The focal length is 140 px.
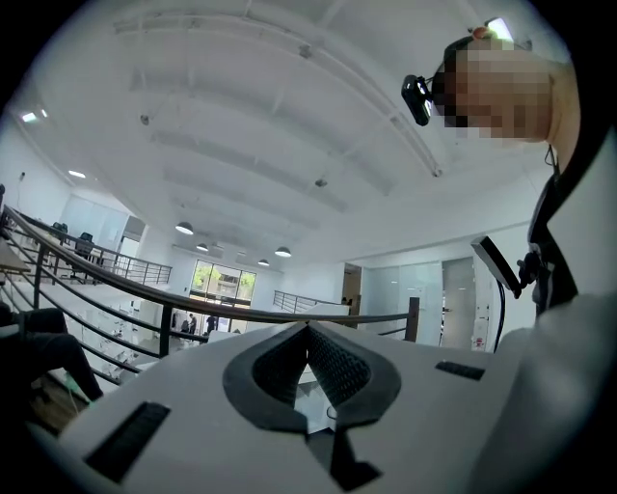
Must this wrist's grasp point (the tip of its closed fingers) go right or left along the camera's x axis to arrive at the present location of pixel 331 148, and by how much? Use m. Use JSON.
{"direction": "right", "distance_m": 0.411}

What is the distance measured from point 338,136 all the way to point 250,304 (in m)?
7.366

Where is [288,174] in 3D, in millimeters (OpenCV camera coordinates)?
(-495, -1834, 3340)

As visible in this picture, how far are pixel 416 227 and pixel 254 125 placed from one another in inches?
146.40

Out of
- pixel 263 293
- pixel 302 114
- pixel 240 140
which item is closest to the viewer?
pixel 302 114

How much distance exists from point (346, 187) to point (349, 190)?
0.430 ft

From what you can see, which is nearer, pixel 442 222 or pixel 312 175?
pixel 442 222

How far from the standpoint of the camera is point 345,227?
13.918 feet

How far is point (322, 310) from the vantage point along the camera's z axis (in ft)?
9.785

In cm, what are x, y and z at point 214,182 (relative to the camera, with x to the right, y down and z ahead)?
(-278.2, -194.4, 365.2)

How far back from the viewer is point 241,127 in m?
2.196

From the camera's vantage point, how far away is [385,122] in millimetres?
1543

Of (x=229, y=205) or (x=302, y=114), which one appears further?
(x=229, y=205)

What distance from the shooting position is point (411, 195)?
2.703 metres

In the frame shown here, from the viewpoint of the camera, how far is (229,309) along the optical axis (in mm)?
894

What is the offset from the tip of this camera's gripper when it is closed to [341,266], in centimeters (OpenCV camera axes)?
(108.6, 55.3, 465.2)

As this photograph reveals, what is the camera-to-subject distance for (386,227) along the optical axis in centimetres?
311.3

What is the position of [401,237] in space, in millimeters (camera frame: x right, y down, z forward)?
(1938, -226, 2750)

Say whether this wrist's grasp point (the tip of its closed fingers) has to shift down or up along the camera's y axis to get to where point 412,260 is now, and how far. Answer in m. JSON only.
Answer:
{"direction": "down", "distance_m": 0.304}

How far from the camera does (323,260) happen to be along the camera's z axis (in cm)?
473.4

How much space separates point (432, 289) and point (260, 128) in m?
5.785

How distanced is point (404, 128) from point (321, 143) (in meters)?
1.413

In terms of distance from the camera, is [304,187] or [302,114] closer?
[302,114]

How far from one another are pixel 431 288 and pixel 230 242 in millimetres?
8113

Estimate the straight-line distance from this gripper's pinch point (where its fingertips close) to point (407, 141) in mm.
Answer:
2798

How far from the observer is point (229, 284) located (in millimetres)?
6548

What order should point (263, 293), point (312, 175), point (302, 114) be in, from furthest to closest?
1. point (263, 293)
2. point (312, 175)
3. point (302, 114)
